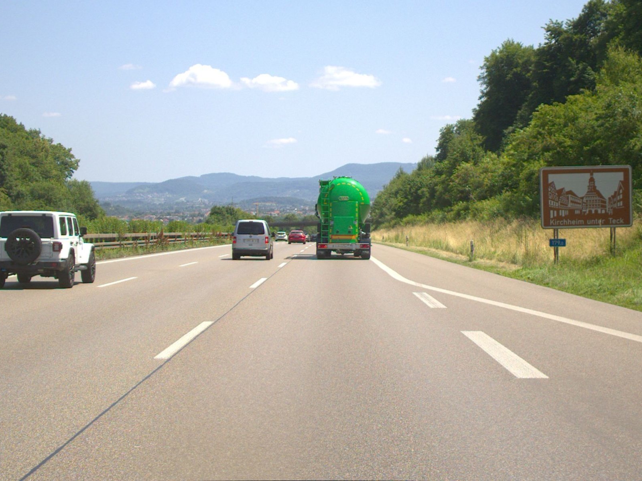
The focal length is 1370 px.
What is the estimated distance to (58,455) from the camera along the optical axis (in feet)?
29.8

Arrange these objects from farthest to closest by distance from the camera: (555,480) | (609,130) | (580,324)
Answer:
(609,130) > (580,324) > (555,480)

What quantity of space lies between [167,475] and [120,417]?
257cm

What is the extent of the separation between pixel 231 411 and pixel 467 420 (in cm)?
195

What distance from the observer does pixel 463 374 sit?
14127mm

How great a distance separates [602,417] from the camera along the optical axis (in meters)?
11.0

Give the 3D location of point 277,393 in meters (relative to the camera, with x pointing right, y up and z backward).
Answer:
(-0.40, -1.39, -12.56)

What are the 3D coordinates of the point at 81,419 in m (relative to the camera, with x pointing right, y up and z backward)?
(-1.87, -1.39, -10.70)

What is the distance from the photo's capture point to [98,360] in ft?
50.6

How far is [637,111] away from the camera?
56.3 meters

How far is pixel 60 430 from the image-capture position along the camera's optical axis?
1018cm

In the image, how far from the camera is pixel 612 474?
8549 millimetres

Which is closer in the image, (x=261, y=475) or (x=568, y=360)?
(x=261, y=475)

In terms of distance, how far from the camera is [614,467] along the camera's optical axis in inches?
343

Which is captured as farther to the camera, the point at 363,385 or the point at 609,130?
the point at 609,130

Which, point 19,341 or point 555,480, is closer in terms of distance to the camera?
point 555,480

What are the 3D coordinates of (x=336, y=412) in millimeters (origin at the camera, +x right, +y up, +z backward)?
(123, -1395, -11219)

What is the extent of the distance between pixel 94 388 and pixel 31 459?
3.95m

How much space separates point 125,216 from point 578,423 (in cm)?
6038

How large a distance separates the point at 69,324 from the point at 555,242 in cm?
3410

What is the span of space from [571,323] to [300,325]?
13.9ft

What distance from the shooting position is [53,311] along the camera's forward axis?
23.8 m

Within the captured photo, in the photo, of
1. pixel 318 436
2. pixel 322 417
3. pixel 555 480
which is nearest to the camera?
pixel 555 480
